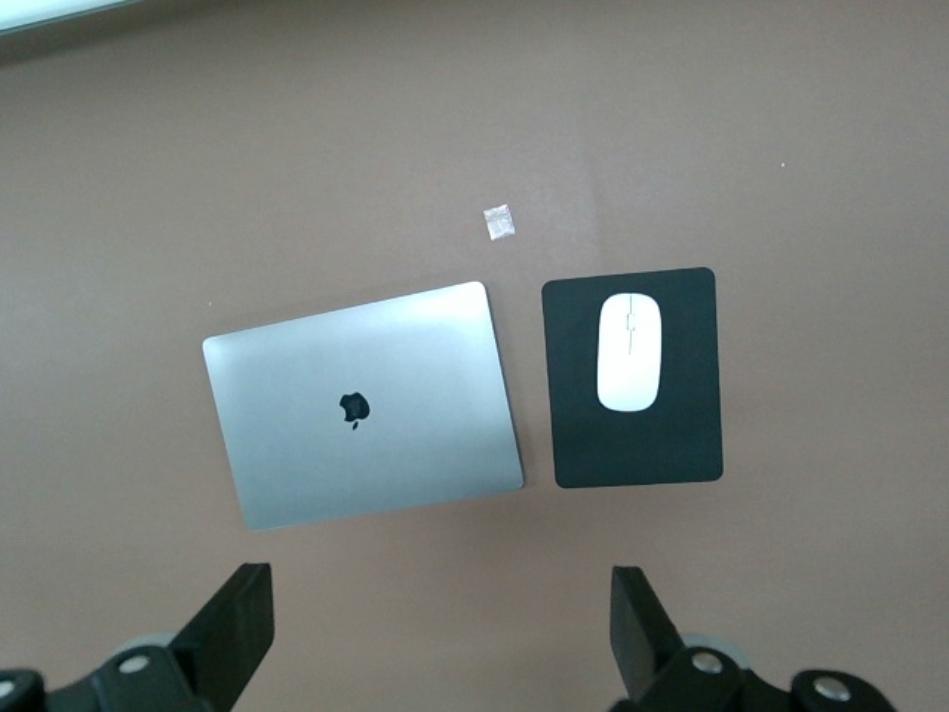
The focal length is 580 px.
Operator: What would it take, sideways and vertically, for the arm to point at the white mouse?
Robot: 15.5 cm right; 6.6 cm up
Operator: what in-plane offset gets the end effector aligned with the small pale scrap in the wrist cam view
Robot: 2.9 cm right; 16.6 cm up
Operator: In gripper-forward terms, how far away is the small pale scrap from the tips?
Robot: ~40.9 cm
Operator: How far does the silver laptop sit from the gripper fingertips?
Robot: ~42.8 cm
